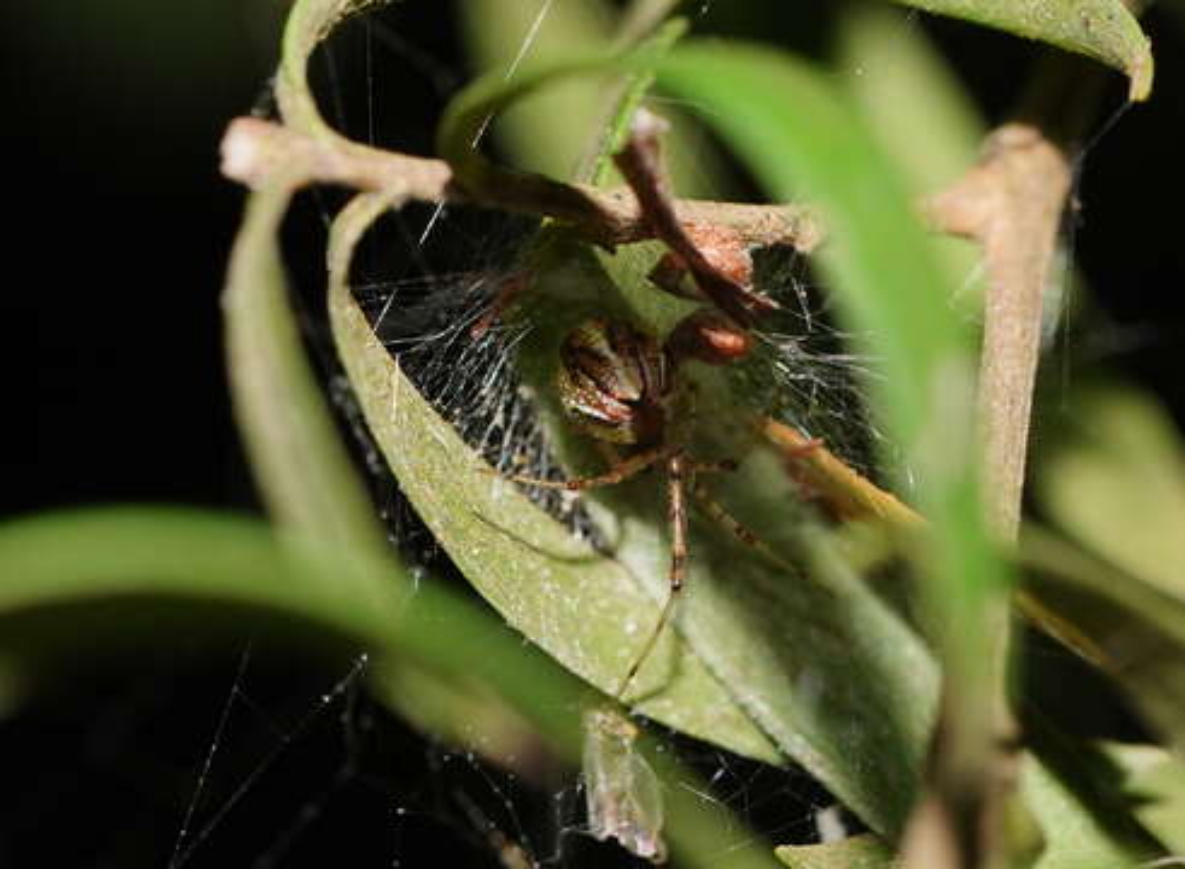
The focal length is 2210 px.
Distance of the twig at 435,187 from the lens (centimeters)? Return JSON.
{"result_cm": 5.8}
